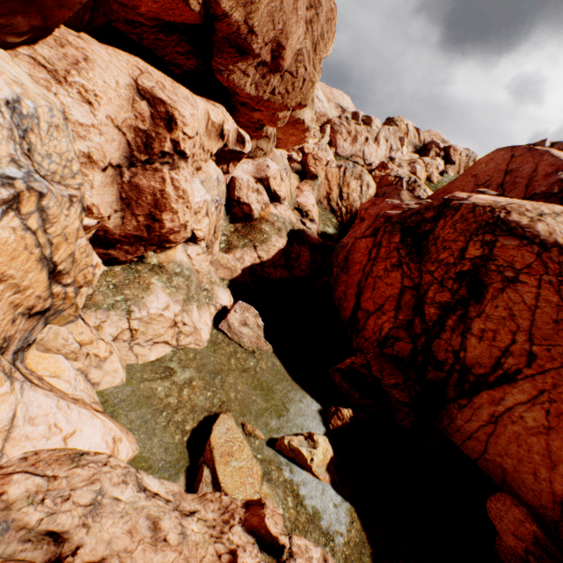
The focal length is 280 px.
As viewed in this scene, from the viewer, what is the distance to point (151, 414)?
1115 cm

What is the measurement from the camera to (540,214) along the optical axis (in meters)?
14.7

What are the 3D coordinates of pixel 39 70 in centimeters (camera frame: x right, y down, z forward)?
(-657, -572, 764)

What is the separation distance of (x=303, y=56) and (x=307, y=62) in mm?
485

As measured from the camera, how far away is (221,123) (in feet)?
50.5

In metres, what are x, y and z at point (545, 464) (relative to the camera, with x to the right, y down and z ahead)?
(11.16, 7.71, 11.88)

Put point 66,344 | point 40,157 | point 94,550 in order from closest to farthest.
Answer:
1. point 94,550
2. point 40,157
3. point 66,344

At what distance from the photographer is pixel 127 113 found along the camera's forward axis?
10.3 metres

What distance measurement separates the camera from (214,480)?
374 inches

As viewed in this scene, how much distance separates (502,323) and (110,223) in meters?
18.4

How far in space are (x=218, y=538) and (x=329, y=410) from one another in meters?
7.59

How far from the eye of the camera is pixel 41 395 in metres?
7.56

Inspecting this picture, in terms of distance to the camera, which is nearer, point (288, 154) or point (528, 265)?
point (528, 265)

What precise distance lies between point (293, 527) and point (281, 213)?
24.4 meters

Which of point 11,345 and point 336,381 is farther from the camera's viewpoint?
point 336,381

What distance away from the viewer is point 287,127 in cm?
2953

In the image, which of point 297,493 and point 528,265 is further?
point 528,265

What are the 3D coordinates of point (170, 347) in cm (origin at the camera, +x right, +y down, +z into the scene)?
(-559, 329, 1414)

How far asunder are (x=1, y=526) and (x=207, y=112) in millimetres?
15848

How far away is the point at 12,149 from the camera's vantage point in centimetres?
604

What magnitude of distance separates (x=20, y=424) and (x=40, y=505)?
7.15 ft

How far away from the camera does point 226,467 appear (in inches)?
389

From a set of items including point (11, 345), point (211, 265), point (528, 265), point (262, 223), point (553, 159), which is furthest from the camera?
point (553, 159)
